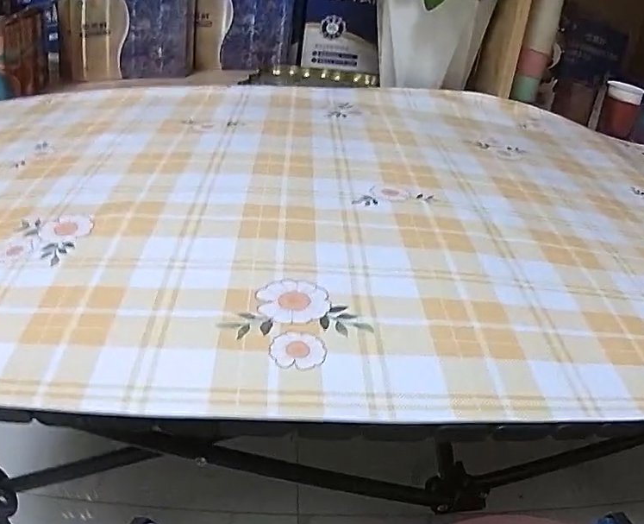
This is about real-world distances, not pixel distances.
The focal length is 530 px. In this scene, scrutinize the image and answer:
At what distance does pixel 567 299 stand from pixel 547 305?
0.068 feet

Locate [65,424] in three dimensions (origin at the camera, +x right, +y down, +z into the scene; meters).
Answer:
(-0.115, 0.065, 0.207)

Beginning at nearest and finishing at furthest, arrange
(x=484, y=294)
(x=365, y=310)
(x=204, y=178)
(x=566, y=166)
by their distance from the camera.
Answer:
(x=365, y=310)
(x=484, y=294)
(x=204, y=178)
(x=566, y=166)

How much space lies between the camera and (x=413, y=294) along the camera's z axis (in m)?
0.294

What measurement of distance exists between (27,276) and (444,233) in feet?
0.895

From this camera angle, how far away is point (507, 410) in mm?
223

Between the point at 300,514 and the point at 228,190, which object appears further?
the point at 300,514

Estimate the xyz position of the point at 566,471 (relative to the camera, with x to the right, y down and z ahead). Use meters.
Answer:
(0.411, 0.341, 0.772)

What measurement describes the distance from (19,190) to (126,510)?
0.495 meters

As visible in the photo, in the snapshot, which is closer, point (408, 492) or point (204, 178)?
point (408, 492)

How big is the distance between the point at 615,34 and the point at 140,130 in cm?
92.9

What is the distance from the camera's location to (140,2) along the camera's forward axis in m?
0.777

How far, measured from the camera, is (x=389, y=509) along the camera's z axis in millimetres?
701

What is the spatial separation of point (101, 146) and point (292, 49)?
21.97 inches

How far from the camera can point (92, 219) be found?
13.55 inches

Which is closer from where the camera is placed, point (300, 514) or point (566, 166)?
point (566, 166)

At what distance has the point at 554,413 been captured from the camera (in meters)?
0.223

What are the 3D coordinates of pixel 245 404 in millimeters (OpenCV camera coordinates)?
(-33, 59, 215)

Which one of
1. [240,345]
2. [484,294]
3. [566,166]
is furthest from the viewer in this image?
[566,166]

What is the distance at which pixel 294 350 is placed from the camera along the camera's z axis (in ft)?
0.810

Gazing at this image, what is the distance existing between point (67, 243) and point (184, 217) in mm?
80

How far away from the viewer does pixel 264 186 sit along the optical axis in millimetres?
400

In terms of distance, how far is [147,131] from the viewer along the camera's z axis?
504 millimetres
